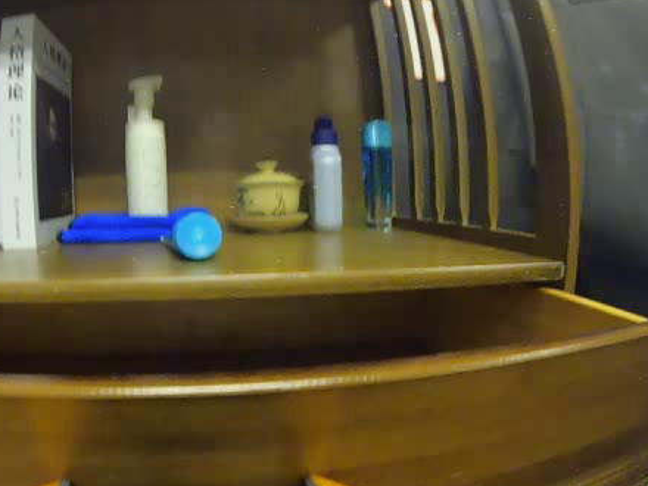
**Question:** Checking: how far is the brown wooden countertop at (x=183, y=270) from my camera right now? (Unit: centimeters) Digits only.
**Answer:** 28.2

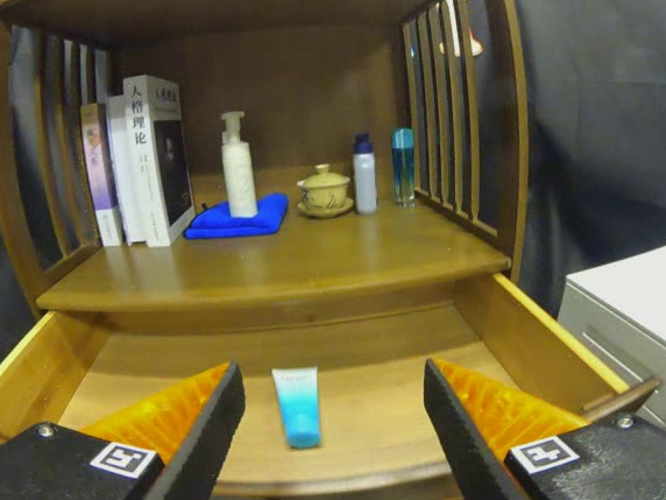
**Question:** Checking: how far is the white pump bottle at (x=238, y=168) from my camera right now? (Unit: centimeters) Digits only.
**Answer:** 54.8

